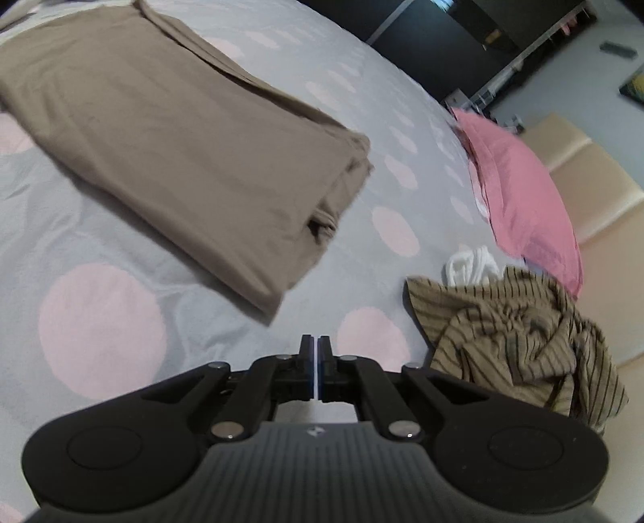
Q: What's the distance to point x=498, y=105 from the camera position, in cm?
A: 183.4
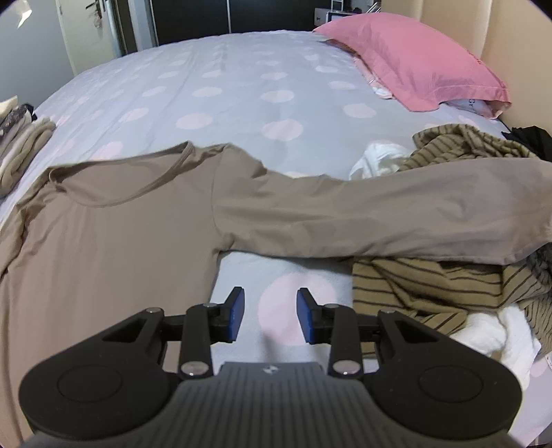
Q: What's the distance to point x=357, y=199 from the camera position, in cm?
A: 26.1
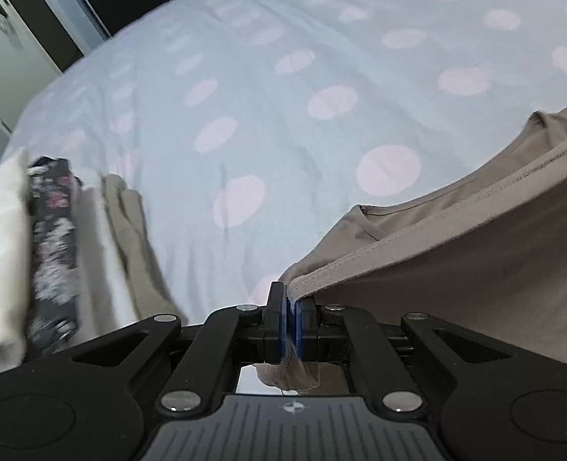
Q: What's the distance to point x=105, y=53 from the camera position, in cm?
A: 104.6
